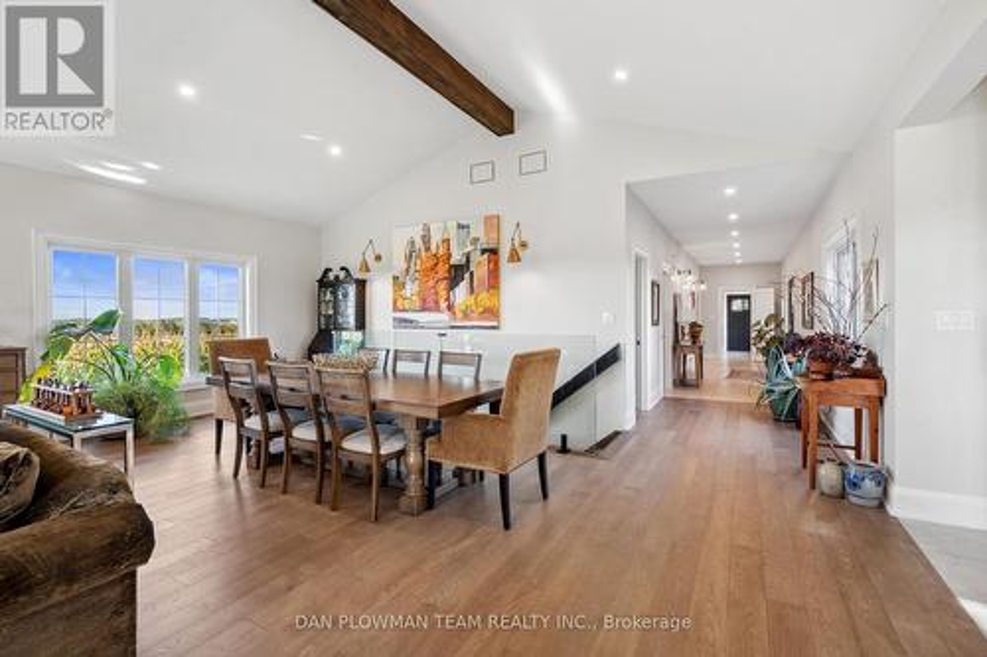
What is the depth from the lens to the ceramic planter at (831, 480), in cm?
318.2
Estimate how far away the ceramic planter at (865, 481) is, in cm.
301.8
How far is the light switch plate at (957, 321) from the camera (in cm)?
277.1
